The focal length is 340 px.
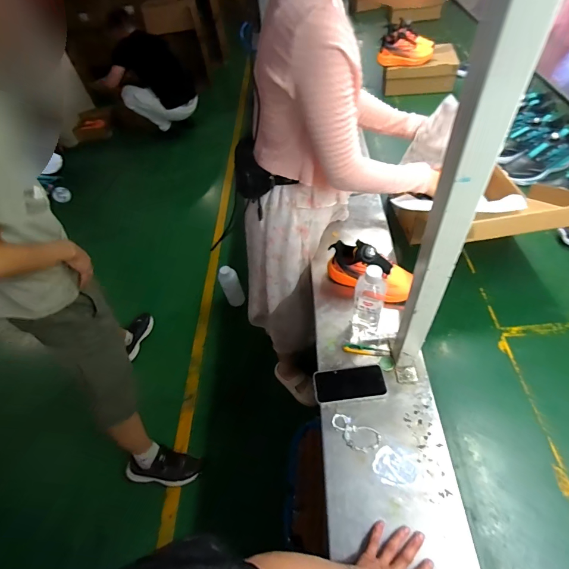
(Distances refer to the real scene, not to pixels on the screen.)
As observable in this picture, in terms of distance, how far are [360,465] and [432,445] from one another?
0.143 m

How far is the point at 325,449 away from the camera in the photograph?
0.664m

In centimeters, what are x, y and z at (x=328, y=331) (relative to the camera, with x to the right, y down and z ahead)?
(10.9, 11.6, 83.0)

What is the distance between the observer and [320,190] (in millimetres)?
862

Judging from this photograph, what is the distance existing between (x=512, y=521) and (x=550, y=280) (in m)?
0.581

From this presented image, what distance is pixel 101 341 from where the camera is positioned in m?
1.038

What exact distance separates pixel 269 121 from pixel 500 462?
2.723 feet

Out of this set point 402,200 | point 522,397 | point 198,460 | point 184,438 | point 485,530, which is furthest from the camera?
point 184,438

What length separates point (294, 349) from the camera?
130.6 cm

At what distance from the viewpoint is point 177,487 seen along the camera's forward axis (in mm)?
1243

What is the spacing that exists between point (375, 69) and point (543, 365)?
144.1cm

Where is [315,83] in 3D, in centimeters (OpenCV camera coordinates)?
(5.8, -36.9, 62.1)

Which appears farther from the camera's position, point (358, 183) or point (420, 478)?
point (358, 183)

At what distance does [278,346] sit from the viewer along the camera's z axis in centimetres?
131.0

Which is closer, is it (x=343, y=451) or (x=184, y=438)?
(x=343, y=451)

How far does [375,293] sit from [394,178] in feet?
1.002

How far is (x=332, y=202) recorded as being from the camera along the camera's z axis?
907mm

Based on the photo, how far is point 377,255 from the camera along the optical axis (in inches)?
32.19

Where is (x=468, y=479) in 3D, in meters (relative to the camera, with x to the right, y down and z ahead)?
(0.338, 0.358, 0.623)

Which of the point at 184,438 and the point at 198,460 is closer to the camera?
the point at 198,460

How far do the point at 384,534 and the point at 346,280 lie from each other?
0.527m

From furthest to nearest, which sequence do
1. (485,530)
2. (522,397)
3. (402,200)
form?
(402,200) > (522,397) > (485,530)

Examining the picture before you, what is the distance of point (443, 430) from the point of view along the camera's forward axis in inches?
26.40
